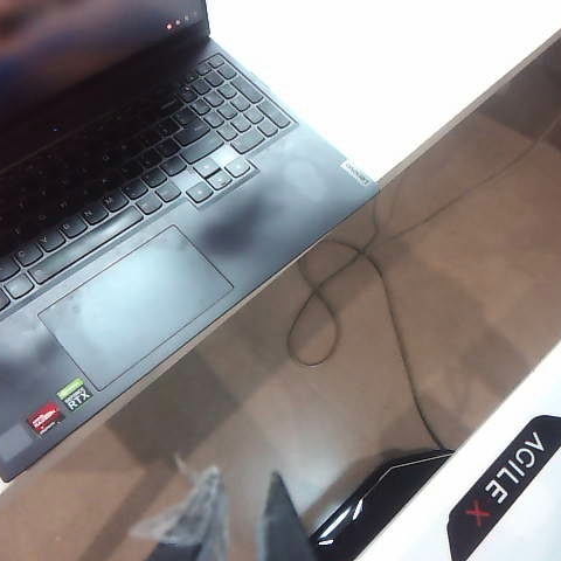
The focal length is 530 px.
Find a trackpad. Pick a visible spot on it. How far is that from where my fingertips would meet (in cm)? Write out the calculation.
Where the fingertips would meet: at (248, 494), depth ≈ 9.5 cm
Trackpad: at (127, 310), depth ≈ 38.8 cm
Ahead = object depth - fingertip depth = 38.8 - 9.5 = 29.3 cm
Right of the fingertips ≈ -11.6 cm
Down from the fingertips ≈ -1.7 cm
Total distance = sqrt(ahead^2 + right^2 + down^2) = sqrt(29.3^2 + (-11.6)^2 + (-1.7)^2) = 31.6 cm
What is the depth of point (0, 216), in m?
0.41
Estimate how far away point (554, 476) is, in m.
0.38
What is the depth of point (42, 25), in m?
0.40
